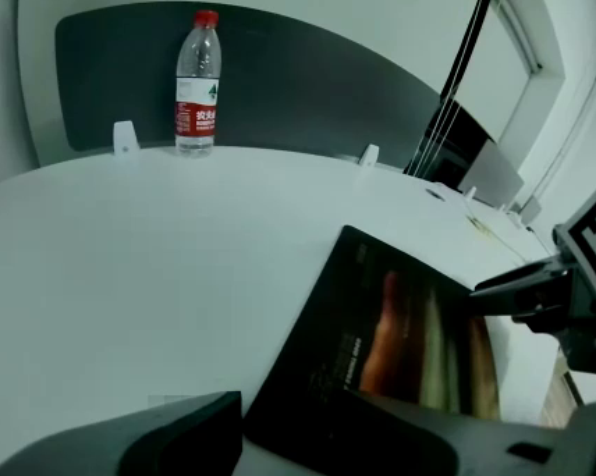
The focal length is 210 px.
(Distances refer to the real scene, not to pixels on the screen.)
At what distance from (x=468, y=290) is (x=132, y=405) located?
35.2 cm

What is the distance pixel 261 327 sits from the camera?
0.13 meters

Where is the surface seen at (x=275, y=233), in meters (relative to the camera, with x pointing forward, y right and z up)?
(0.212, -0.023, 0.005)

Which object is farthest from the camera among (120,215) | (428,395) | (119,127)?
(119,127)

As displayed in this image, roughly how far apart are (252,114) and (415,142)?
441 millimetres

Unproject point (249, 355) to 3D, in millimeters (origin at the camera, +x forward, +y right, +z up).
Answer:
(110, -29, -70)

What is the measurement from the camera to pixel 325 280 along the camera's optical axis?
17.3cm

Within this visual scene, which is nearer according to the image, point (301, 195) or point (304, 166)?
point (301, 195)

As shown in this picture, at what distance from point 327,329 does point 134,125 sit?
0.43 m

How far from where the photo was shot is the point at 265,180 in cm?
30.9

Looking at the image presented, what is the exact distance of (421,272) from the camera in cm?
22.3

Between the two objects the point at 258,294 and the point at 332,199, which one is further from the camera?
the point at 332,199

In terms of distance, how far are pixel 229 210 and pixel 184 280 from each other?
0.341 feet

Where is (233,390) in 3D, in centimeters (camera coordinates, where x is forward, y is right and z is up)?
(9.2, -3.6, -8.3)

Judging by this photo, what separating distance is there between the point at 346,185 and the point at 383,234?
0.449 ft

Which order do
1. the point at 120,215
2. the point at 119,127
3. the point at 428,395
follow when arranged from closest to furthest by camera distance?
the point at 428,395 < the point at 120,215 < the point at 119,127

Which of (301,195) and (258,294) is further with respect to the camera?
(301,195)

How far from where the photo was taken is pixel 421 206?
1.379 feet

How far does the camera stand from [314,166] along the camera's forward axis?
414mm

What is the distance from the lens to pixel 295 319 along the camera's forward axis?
0.14m

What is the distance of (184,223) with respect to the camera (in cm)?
19.3

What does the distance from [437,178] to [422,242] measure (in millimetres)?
1187

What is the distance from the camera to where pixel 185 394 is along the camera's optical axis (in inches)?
3.25
